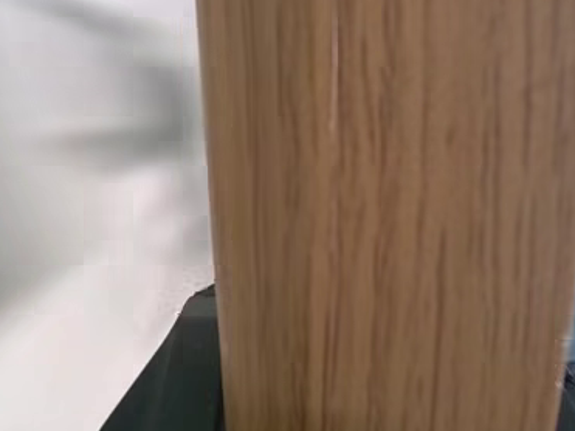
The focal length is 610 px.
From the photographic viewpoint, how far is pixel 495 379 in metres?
0.05

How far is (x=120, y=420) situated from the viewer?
6.1 centimetres

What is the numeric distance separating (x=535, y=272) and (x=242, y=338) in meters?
0.03

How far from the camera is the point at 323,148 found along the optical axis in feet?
0.17

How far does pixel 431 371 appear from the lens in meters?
0.05

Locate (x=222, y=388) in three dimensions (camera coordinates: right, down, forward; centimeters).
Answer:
(-0.6, 1.7, 5.9)

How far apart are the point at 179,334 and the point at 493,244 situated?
1.48 inches

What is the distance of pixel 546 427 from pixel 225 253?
3.3 cm

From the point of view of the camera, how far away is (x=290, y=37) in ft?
0.16

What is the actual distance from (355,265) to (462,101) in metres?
0.02

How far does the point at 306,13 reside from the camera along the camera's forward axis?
49 millimetres

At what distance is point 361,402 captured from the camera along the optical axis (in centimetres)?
5.3

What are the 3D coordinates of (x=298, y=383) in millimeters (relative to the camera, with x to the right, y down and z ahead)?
(1, 15, 53)

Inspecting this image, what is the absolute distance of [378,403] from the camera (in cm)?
5.3

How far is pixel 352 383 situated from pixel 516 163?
0.02 meters

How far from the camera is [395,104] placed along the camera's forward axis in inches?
1.96

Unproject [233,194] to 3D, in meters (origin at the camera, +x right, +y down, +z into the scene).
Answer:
(-0.005, -0.002, 0.053)
